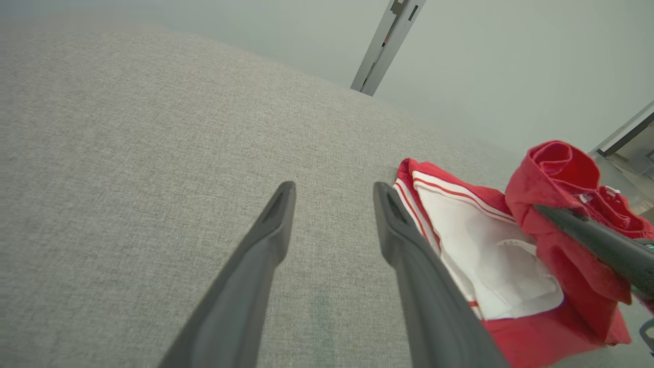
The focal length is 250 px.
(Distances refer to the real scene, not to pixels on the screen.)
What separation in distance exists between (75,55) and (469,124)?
94.4cm

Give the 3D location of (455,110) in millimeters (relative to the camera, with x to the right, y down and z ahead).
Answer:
(404, -204, 793)

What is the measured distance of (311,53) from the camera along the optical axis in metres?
0.645

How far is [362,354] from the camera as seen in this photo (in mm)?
145

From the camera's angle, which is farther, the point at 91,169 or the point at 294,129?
the point at 294,129

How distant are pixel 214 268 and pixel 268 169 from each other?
0.291 ft

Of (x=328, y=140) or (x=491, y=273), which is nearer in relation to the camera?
(x=491, y=273)

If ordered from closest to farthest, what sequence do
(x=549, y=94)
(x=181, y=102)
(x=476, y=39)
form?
1. (x=181, y=102)
2. (x=476, y=39)
3. (x=549, y=94)

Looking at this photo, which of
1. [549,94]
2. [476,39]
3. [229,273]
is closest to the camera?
[229,273]

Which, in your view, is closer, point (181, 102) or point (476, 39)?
point (181, 102)

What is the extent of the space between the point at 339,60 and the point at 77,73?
56.3 centimetres

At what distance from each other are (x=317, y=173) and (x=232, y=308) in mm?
168

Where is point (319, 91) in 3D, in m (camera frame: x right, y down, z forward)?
(-0.014, -0.116, 0.349)

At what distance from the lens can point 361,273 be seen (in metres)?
0.176

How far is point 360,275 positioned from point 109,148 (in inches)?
7.80

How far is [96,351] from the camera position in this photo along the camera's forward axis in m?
0.103

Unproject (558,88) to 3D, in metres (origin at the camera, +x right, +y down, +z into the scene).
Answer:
(0.726, -0.269, 0.762)

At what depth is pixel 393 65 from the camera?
26.96 inches

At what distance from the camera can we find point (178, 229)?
0.149m

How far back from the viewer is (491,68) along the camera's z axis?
27.81 inches

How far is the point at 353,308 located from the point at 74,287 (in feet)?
0.497

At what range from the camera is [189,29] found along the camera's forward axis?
1.897ft

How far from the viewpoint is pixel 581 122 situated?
860 mm
